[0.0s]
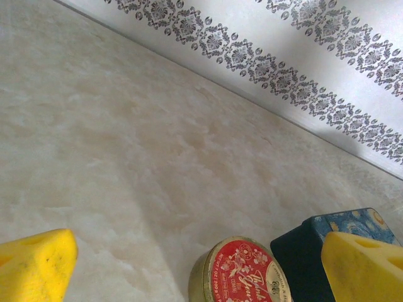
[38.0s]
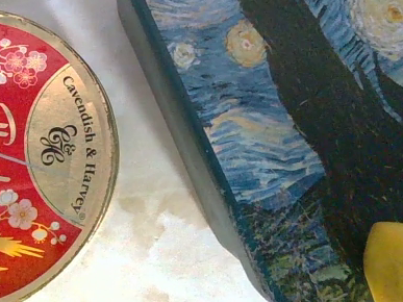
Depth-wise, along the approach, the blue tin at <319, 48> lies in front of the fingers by 30 mm.
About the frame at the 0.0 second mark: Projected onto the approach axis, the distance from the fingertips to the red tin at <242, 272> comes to 97 mm.
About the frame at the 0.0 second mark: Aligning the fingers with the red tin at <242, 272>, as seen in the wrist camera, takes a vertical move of 139 mm down.
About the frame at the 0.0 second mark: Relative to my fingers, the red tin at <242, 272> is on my right.
